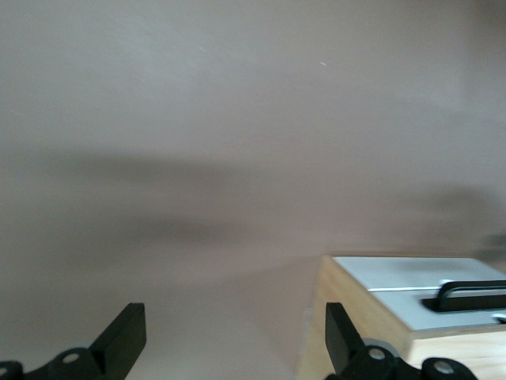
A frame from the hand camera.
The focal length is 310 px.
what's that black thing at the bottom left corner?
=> It looks like one of the gripper's black fingers.
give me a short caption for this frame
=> Wrist camera view of a black gripper near a wooden box with a pale top and a black handle, against a plain grey surface.
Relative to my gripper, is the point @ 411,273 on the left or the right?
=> Right.
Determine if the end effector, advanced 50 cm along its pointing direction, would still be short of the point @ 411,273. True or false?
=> False.
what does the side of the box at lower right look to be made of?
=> It looks like light-coloured wood.
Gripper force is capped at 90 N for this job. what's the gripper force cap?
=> 90 N
